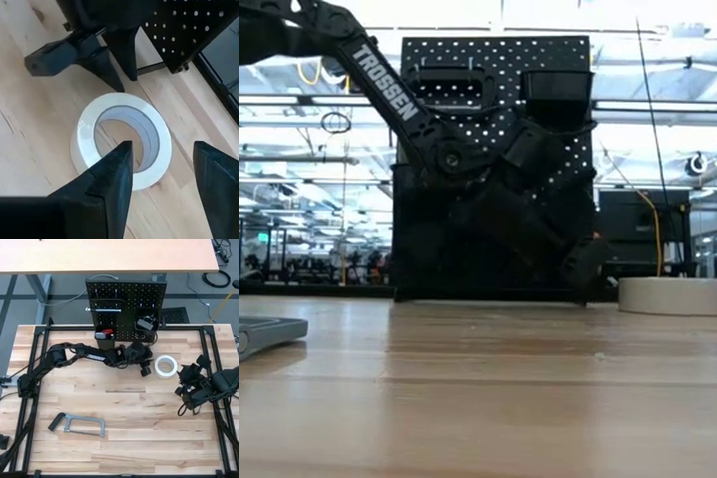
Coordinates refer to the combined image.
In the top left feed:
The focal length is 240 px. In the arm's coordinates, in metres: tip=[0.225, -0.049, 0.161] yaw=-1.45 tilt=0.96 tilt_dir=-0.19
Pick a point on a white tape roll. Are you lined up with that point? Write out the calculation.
White tape roll: pixel (82, 138)
Where the gripper would land if lowered straight down: (86, 203)
Gap right in the image ≈ -0.018 m
Gap up in the image ≈ 0.057 m
Image right, in the arm's axes = (cos(yaw), sin(yaw)) = (cos(-1.45), sin(-1.45)) = (0.121, -0.993)
Image up, in the arm's axes = (-sin(yaw), cos(yaw)) = (0.993, 0.121)
Move = gap right × image right + gap up × image up = -0.018 × (0.121, -0.993) + 0.057 × (0.993, 0.121) = (0.054, 0.025) m
Target = tip + move = (0.225, -0.049) + (0.054, 0.025) = (0.279, -0.024) m
Distance to move = √(0.054² + 0.025²) = 0.060 m
Lined up (within 0.02 m)? 0.060 ≥ 0.02, so no
